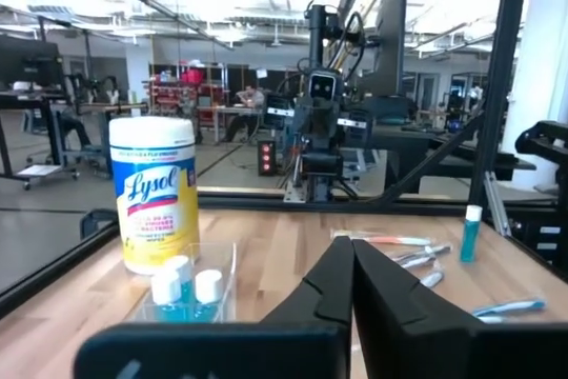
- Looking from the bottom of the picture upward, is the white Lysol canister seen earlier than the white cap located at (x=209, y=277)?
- No
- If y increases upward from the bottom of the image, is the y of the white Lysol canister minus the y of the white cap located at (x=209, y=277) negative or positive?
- Positive
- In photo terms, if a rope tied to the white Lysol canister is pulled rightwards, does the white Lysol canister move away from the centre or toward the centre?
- Toward the centre
